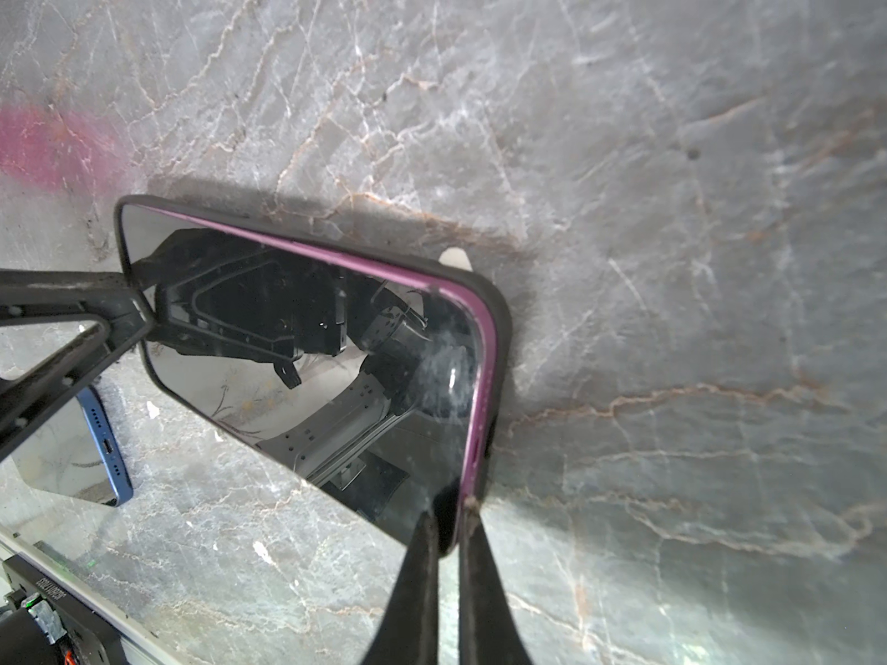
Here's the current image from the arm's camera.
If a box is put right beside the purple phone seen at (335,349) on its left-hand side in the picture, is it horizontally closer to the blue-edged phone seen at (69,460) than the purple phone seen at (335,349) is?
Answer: yes
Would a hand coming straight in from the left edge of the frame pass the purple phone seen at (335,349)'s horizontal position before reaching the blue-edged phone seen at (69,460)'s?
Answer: no
